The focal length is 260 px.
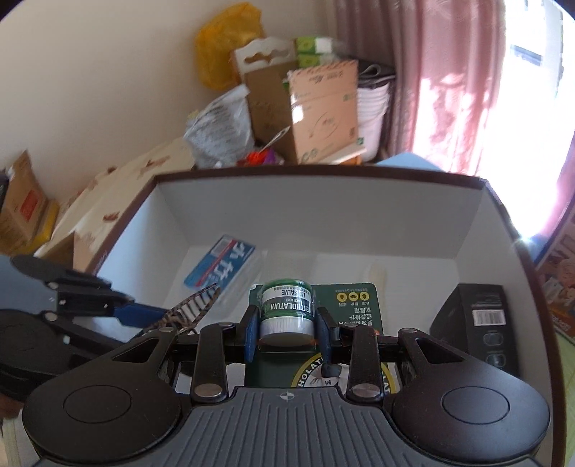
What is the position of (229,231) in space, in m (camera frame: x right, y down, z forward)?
(-0.066, -0.018, 0.301)

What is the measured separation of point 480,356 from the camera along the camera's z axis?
5.07 inches

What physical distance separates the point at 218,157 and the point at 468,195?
0.899 meters

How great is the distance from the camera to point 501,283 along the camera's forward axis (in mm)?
163

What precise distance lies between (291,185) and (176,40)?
55.97 inches

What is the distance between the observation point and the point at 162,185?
265mm

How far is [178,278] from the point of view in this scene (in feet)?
1.017

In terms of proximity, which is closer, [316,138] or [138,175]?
[316,138]

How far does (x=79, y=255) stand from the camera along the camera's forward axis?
656 millimetres

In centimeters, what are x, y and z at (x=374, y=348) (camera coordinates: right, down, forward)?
(2.7, 3.1, 7.7)

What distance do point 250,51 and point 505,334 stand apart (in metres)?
1.320

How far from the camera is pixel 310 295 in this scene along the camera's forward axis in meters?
0.138

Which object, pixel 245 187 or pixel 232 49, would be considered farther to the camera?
pixel 232 49

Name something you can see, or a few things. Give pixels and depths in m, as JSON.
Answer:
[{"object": "lip-salve card pack", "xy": [354, 305], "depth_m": 0.156}, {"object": "black carton", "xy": [474, 320], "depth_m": 0.145}]

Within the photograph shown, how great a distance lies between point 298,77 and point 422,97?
694 millimetres

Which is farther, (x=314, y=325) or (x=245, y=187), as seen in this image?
(x=245, y=187)

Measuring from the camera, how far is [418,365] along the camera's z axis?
6.4 cm

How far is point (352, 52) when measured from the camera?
129.1 cm
